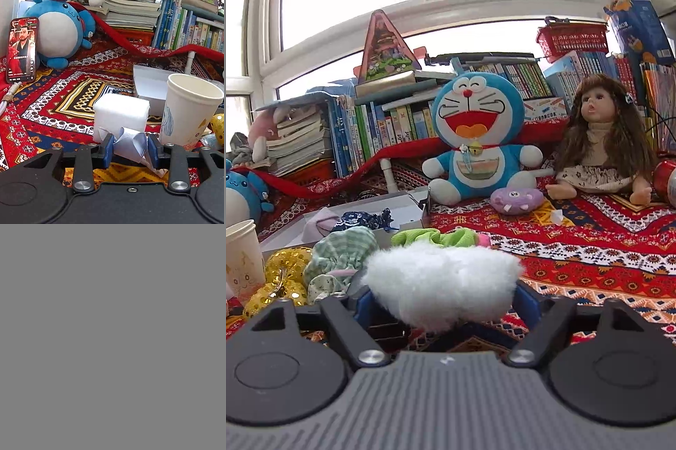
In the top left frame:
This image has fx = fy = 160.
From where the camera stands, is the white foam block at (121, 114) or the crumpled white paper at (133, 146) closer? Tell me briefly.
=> The crumpled white paper is nearer.
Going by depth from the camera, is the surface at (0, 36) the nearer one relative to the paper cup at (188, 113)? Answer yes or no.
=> no
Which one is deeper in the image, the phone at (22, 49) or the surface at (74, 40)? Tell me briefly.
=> That's the surface at (74, 40).
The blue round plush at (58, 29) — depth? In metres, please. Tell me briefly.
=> About 0.383 meters.
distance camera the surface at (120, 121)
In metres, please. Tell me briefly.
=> I'd say 0.188 meters.
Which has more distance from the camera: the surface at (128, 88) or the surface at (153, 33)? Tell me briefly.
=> It would be the surface at (153, 33).
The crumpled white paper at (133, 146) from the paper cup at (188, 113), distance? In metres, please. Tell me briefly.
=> They're about 0.082 meters apart.
